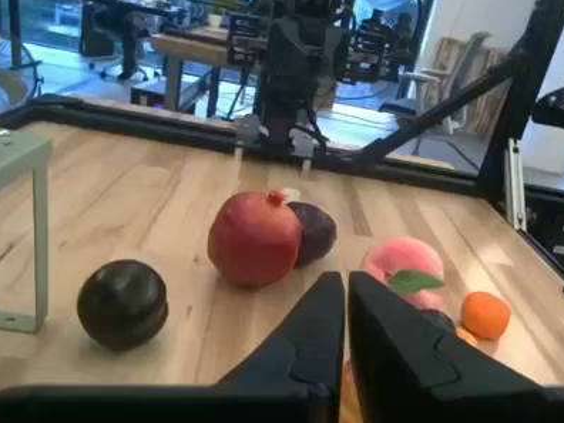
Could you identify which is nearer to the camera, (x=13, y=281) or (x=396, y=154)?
(x=13, y=281)

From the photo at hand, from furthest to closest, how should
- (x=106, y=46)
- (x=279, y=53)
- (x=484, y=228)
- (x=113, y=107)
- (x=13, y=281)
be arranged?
(x=106, y=46) > (x=113, y=107) > (x=484, y=228) > (x=279, y=53) > (x=13, y=281)

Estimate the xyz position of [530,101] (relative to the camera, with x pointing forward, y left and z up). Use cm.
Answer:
(71.3, -39.8, 17.6)

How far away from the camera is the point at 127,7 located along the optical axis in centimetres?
425.8

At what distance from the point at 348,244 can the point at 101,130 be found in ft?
1.49

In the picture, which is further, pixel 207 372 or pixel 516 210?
pixel 516 210

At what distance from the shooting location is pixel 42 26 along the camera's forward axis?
14.518 ft

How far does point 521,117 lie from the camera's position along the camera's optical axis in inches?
28.43

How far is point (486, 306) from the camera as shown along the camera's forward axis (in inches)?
15.92

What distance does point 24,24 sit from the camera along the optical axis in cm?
442.5

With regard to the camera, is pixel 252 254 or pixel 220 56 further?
pixel 220 56

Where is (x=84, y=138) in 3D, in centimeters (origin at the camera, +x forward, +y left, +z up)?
(70.4, 29.3, 10.8)

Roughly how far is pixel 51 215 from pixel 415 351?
19.12 inches

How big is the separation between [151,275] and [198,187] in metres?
0.30

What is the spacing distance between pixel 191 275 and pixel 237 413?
1.318ft

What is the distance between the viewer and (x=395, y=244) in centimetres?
39.1

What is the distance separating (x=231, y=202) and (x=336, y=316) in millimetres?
323

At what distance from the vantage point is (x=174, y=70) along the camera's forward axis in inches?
83.97

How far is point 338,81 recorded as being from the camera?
0.55m

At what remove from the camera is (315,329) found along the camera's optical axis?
0.241 ft

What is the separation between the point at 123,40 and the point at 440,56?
3041mm

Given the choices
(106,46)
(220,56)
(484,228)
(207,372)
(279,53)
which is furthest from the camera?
(106,46)

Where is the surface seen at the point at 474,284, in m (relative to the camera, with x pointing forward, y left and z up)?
(0.499, -0.215, -0.081)
